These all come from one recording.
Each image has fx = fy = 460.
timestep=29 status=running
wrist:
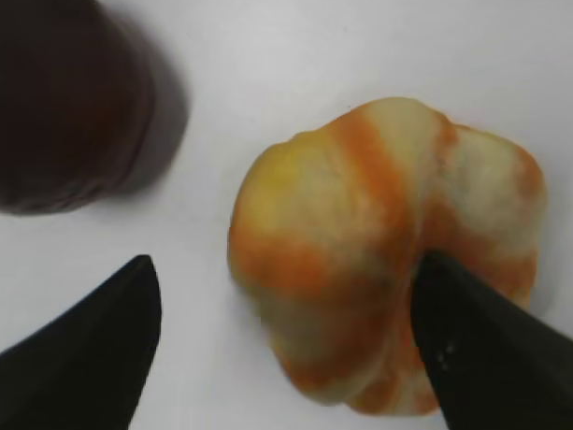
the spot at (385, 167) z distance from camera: 10.1 cm
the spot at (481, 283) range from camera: 9.9 cm
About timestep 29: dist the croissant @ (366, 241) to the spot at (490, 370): 3.3 cm
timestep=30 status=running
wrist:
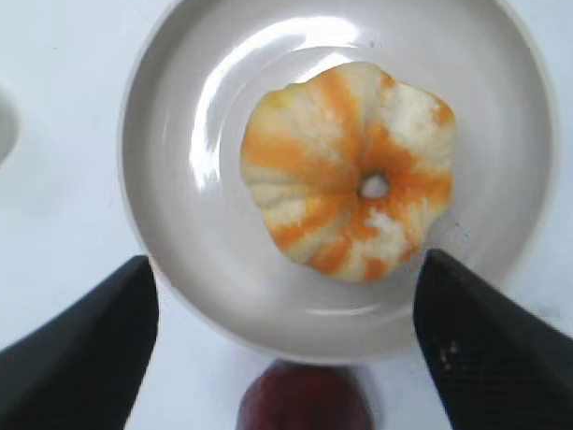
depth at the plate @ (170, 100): 26.5 cm
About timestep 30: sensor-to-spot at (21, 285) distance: 31.3 cm
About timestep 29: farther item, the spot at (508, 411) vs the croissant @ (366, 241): The croissant @ (366, 241)
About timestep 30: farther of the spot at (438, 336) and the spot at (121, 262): The spot at (121, 262)
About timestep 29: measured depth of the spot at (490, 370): 8.2 cm
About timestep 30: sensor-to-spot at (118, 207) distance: 29.1 cm
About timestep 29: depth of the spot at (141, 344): 10.8 cm
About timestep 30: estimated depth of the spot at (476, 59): 22.3 cm
